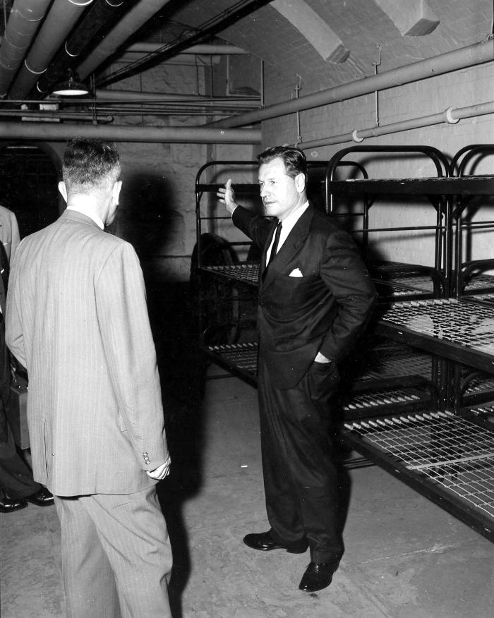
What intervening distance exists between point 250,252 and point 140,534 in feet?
18.5

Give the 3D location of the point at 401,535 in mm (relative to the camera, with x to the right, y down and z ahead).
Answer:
(826, 1212, 3428)

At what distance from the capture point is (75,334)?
2.01 m

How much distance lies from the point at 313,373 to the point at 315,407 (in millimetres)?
168

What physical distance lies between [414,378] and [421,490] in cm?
136

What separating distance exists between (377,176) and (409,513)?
3.79 meters

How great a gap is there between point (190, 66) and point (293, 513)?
26.9 feet

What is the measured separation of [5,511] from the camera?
3.75 m

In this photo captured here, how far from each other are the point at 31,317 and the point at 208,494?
222 centimetres

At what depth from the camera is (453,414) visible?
3.91 meters

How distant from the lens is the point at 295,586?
2975 millimetres

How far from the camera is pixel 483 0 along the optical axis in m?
4.61

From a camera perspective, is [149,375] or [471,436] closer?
[149,375]

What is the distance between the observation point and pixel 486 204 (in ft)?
17.1

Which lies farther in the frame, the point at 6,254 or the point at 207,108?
the point at 207,108

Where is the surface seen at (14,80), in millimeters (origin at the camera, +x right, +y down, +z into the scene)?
(-2667, -2619, 7336)

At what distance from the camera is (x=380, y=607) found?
2.80 meters

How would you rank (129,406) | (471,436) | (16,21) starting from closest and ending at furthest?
1. (129,406)
2. (471,436)
3. (16,21)

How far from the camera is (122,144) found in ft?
31.1

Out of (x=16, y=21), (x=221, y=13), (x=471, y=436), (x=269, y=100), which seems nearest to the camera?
(x=471, y=436)

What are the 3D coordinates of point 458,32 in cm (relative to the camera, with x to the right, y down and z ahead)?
(164, -215, 497)

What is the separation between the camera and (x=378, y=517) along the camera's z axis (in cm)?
363

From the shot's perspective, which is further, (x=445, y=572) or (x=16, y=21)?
(x=16, y=21)
